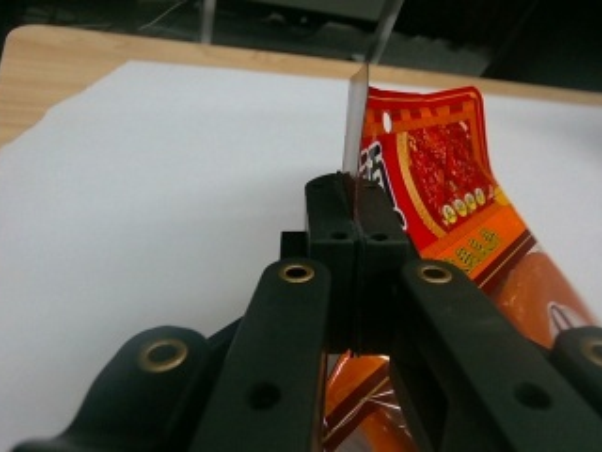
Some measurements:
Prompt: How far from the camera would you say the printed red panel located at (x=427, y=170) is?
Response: 17.6 cm

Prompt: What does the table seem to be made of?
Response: Light-colored wood

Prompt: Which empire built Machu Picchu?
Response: The Inca Empire built Machu Picchu.

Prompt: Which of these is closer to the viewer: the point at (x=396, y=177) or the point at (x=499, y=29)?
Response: The point at (x=396, y=177)

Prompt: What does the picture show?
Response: A black robotic gripper is in front of a shiny red and orange food packet lying on a white sheet on a wooden table.

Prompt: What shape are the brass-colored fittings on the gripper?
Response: Round, like rings

